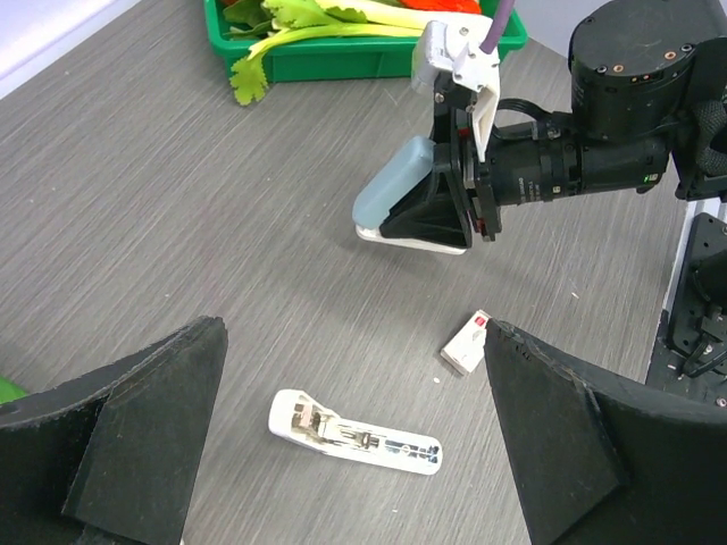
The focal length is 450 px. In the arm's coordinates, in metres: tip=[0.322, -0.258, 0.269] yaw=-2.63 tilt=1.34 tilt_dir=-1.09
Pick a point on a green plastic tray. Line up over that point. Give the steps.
Green plastic tray: pixel (326, 57)
Going straight down, the gripper lands at: (319, 413)
Offset right in the picture ~ -0.007 m
Offset up in the picture ~ 0.381 m
Picture right, in the arm's axes = (cos(yaw), sin(yaw)) = (cos(-2.63), sin(-2.63)) = (-0.872, -0.490)
Picture up, in the arm's axes = (-sin(yaw), cos(yaw)) = (0.490, -0.872)
Move = offset right * picture right + offset up * picture up = -0.007 * (-0.872, -0.490) + 0.381 * (0.490, -0.872) = (0.193, -0.329) m
Goal = tip + move = (0.322, -0.258) + (0.193, -0.329) = (0.515, -0.587) m
Length of the move = sqrt(0.193**2 + (-0.329)**2) = 0.381 m
Lined up before the move (within 0.02 m)? 0.381 >= 0.02, so no
